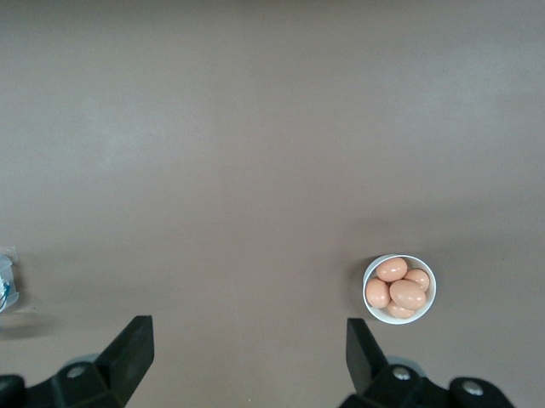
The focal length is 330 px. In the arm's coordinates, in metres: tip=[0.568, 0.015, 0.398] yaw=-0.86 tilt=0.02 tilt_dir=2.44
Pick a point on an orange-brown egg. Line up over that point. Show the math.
Orange-brown egg: at (377, 291)
Going straight down, the gripper lands at: (270, 212)
Offset right in the image: about 0.173 m
Offset up in the image: about -0.124 m
Image right, in the arm's axes = (cos(yaw), sin(yaw)) = (cos(-0.86), sin(-0.86)) = (0.652, -0.758)
Image up, in the arm's axes = (-sin(yaw), cos(yaw)) = (0.758, 0.652)
Move = offset right * image right + offset up * image up = 0.173 * (0.652, -0.758) + (-0.124) * (0.758, 0.652) = (0.019, -0.212) m
New position = tip + move = (0.568, 0.015) + (0.019, -0.212) = (0.587, -0.197) m
Length of the move = sqrt(0.019^2 + (-0.212)^2) = 0.213 m
Lined up before the move (within 0.02 m)? 0.213 >= 0.02, so no
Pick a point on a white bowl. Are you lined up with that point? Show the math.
White bowl: at (383, 314)
Going straight down, the gripper lands at: (270, 212)
Offset right in the image: about 0.186 m
Offset up in the image: about -0.168 m
Image right, in the arm's axes = (cos(yaw), sin(yaw)) = (cos(-0.86), sin(-0.86)) = (0.652, -0.758)
Image up, in the arm's axes = (-sin(yaw), cos(yaw)) = (0.758, 0.652)
Move = offset right * image right + offset up * image up = 0.186 * (0.652, -0.758) + (-0.168) * (0.758, 0.652) = (-0.006, -0.251) m
New position = tip + move = (0.568, 0.015) + (-0.006, -0.251) = (0.562, -0.236) m
Length of the move = sqrt((-0.006)^2 + (-0.251)^2) = 0.251 m
Lined up (within 0.02 m)? 0.251 >= 0.02, so no
